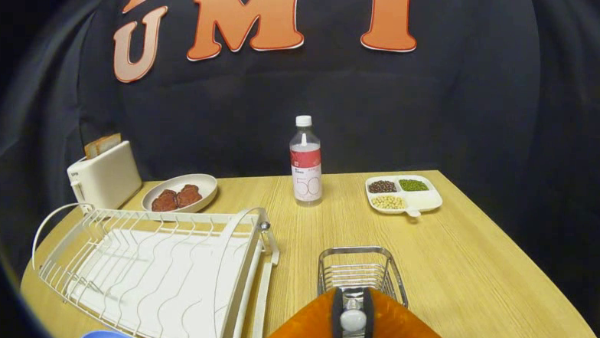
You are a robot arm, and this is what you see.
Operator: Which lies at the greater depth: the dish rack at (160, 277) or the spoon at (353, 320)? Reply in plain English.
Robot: From the camera's viewpoint, the farther of the dish rack at (160, 277) and the spoon at (353, 320) is the dish rack.
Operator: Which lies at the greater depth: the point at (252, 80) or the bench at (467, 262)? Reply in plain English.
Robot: From the camera's viewpoint, the farther of the point at (252, 80) and the bench at (467, 262) is the point at (252, 80).
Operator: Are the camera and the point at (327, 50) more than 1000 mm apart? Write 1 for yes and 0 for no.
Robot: 0
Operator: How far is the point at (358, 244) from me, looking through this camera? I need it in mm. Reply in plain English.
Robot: Along the camera's viewing axis, the point at (358, 244) is 352 mm out.
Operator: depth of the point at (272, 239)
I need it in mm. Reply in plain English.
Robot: In this image, the depth of the point at (272, 239) is roughly 329 mm.
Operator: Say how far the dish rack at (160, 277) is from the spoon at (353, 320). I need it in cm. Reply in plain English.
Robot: The distance separating the dish rack at (160, 277) and the spoon at (353, 320) is roughly 32 cm.
